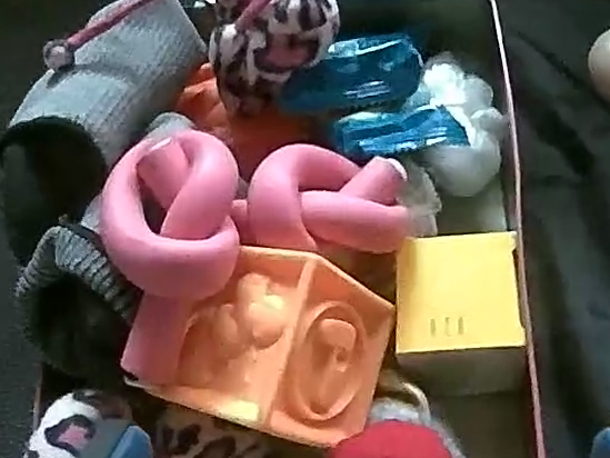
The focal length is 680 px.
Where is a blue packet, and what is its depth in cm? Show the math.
Position in the image: (368, 71)
Edges: (284, 86), (421, 63)
Size in pixels = √((421 − 284)² + (86 − 63)²) = 139 px
True size ≈ 5.4 cm
Distance = focal length × true size ÷ size in pixels = 680 × 5.4 ÷ 139 = 26.4 cm
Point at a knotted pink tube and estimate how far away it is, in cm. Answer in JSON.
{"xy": [182, 262], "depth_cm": 18.7}
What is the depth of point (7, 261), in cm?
32.2
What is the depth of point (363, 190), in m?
0.233
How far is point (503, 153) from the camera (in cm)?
28.7
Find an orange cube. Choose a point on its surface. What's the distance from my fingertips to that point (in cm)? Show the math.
Where the fingertips would meet: pixel (376, 433), depth ≈ 12.9 cm
Orange cube: pixel (281, 352), depth ≈ 19.0 cm
Forward = object depth − fingertip depth = 19.0 − 12.9 = 6.1 cm
Right of the fingertips ≈ -2.6 cm
Down from the fingertips ≈ -0.6 cm
Total distance = √(forward² + right² + down²) = √(6.1² + (-2.6)² + (-0.6)²) = 6.7 cm
